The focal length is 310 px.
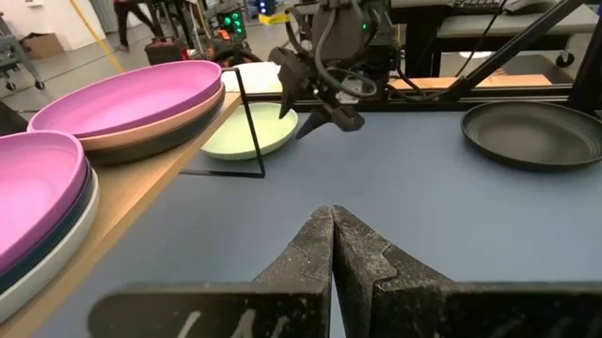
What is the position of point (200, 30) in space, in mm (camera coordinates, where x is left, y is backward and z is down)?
(1255, -3710, -1741)

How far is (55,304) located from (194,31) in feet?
13.363

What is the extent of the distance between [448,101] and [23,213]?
62.6 centimetres

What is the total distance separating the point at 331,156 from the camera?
1.679 ft

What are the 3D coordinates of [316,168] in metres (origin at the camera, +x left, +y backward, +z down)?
(-0.021, -0.489, -0.006)

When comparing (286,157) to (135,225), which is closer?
(135,225)

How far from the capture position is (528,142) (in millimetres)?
468

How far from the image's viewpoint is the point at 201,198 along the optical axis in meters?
0.467

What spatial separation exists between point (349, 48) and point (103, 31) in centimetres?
586.3

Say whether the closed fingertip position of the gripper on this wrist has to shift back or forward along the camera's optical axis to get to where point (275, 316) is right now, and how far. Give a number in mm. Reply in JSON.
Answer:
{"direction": "back", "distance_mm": 75}

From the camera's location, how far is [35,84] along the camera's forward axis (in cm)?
376.9

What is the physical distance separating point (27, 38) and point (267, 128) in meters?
5.288

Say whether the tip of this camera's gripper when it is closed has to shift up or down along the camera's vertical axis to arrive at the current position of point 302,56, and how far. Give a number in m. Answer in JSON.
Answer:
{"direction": "up", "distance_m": 0.174}

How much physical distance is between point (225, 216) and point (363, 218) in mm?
190

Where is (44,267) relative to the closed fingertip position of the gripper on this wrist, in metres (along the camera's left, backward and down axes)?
(0.152, -0.056, 0.033)

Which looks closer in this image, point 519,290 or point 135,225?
point 519,290

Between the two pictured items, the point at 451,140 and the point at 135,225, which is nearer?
the point at 135,225

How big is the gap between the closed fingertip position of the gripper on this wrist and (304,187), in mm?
346

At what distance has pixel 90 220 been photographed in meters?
0.199

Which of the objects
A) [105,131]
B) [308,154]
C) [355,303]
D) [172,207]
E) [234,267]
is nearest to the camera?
[355,303]

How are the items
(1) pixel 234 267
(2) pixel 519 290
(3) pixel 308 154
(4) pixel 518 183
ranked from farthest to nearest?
(3) pixel 308 154, (4) pixel 518 183, (1) pixel 234 267, (2) pixel 519 290

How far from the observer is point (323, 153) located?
523mm

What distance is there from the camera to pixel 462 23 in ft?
2.778

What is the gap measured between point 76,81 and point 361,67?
4.587 m

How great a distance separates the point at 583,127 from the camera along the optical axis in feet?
1.514

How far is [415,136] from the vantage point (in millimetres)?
526

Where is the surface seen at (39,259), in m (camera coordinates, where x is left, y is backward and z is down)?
(0.144, -0.165, 0.048)
